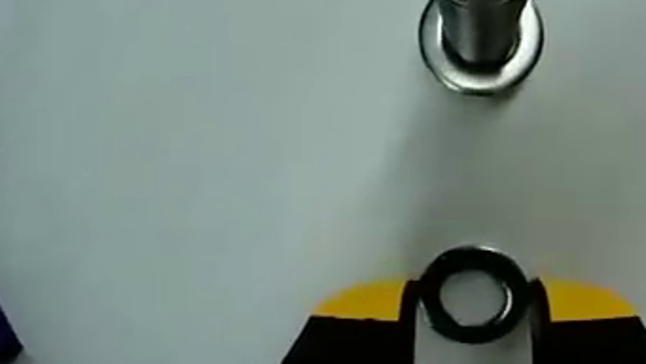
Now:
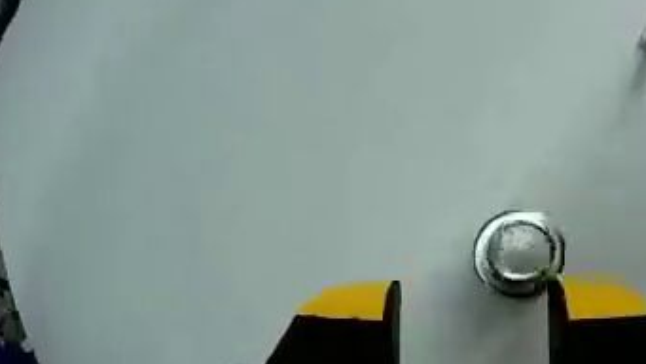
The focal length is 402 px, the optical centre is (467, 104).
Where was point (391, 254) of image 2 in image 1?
[314, 42]
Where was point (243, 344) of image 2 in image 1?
[151, 192]
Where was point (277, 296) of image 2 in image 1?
[184, 120]
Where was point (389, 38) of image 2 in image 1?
out of view
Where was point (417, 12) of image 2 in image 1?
out of view
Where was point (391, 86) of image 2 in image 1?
out of view
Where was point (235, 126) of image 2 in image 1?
out of view
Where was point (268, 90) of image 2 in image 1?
out of view
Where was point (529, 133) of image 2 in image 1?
out of view
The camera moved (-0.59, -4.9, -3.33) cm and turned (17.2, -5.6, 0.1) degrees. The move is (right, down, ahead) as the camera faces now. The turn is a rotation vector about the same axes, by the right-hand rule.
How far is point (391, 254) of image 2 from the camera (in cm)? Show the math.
Same point in image 1: (314, 42)
Lens distortion: too large to triangulate
Depth by eye ≈ 17.2 cm
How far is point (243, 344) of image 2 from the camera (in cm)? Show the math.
Same point in image 1: (151, 192)
Lens distortion: too large to triangulate
Depth by eye ≈ 15.9 cm
